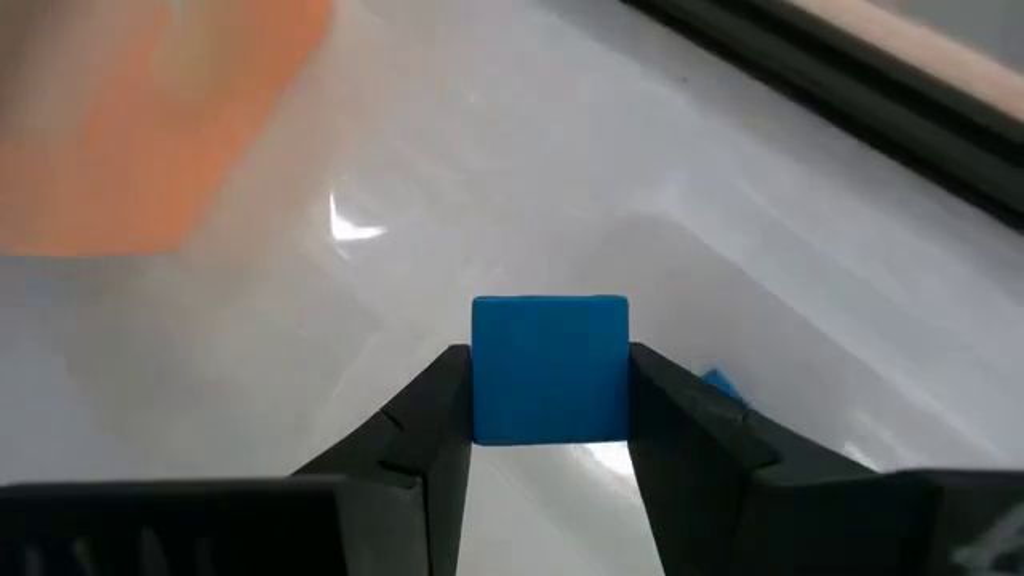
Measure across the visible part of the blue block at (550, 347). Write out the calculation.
True size ~ 2.7 cm
Edges: (550, 296), (550, 442)
Size in pixels = 442 - 296 = 146 px
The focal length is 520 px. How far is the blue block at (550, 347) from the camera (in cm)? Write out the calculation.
Depth = focal length * true size / size in pixels = 520 * 2.7 / 146 = 9.6 cm
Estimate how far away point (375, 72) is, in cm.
24.9
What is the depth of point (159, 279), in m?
0.283
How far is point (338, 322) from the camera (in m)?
0.245
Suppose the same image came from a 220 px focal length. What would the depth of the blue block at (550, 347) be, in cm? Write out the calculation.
Depth = focal length * true size / size in pixels = 220 * 2.7 / 146 = 4.1 cm
